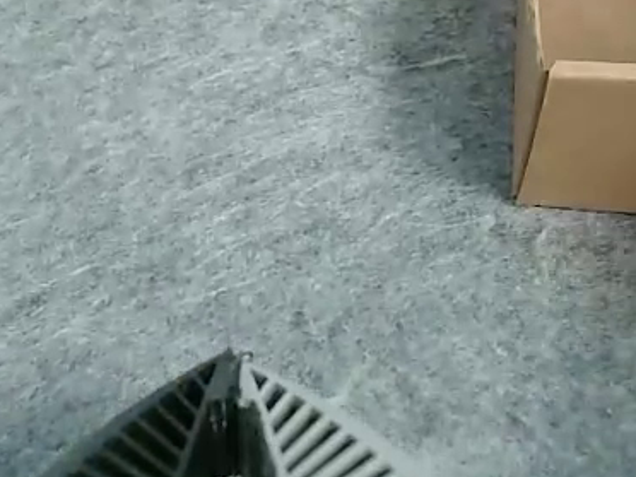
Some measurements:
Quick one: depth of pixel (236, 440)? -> The depth is 12.2cm.
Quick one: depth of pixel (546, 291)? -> The depth is 19.8cm.
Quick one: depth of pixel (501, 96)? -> The depth is 23.5cm.
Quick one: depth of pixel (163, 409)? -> The depth is 11.2cm.
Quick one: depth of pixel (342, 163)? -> The depth is 22.7cm.
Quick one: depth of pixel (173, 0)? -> The depth is 27.4cm.
